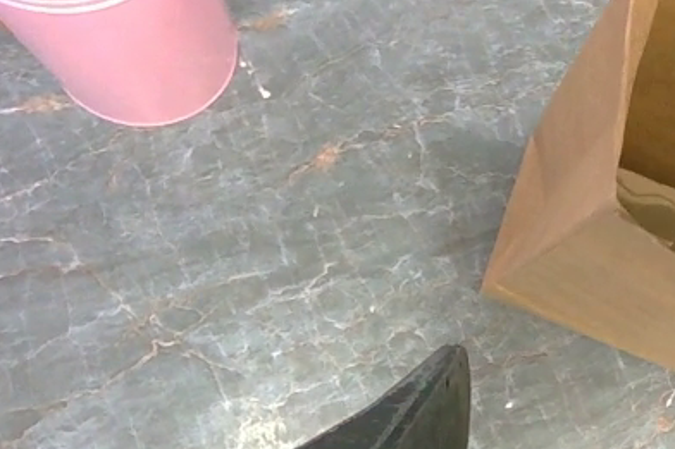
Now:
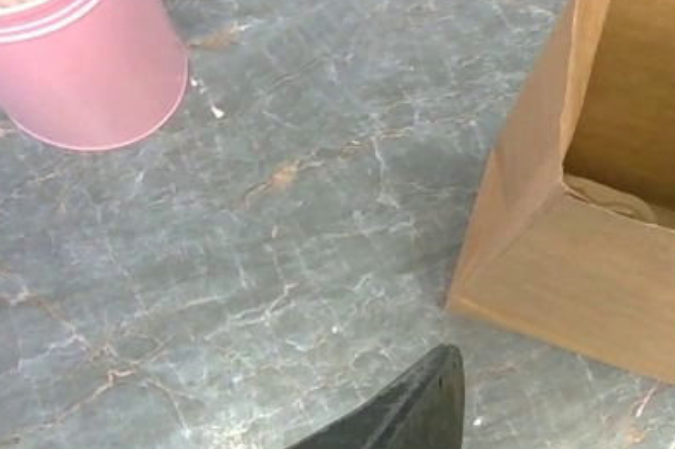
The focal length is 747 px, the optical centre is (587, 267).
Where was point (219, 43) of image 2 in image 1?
[268, 26]
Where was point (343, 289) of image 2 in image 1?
[381, 270]
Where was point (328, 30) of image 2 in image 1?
[373, 15]
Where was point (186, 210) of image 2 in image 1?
[232, 187]
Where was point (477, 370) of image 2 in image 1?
[510, 354]
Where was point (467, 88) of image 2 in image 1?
[507, 76]
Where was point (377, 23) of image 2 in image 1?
[421, 10]
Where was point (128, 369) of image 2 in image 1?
[171, 339]
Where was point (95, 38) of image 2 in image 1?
[155, 13]
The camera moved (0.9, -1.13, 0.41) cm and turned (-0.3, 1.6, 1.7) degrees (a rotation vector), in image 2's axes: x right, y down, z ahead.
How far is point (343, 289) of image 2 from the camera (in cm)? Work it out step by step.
In image 1: (381, 270)
Lens distortion: small
Without the rotation = (381, 270) rotated by (0.3, -1.6, -1.7) degrees = (359, 273)
Shift in x = 359 − 343 = 16 px
Pixels from centre = 359 − 587 = -228 px
Depth = (focal length × move right − pixels from centre × move ahead) ÷ shift = (747 × 0.9 − (-228) × 0.41) ÷ 16 = (672.3 − (-93.48)) ÷ 16 = 765.78 ÷ 16 = 47.9 cm
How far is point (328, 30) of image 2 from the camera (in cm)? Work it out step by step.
In image 1: (373, 15)
Lens distortion: small
Without the rotation = (373, 15) rotated by (0.3, -1.6, -1.7) degrees = (342, 15)
Shift in y = 15 − 30 = -15 px
Pixels from centre = 15 − 267 = -252 px
Depth = (focal length × move down − pixels from centre × move ahead) ÷ shift = (747 × (-1.13) − (-252) × 0.41) ÷ (-15) = (-844.11 − (-103.32)) ÷ (-15) = -740.79 ÷ (-15) = 49.4 cm
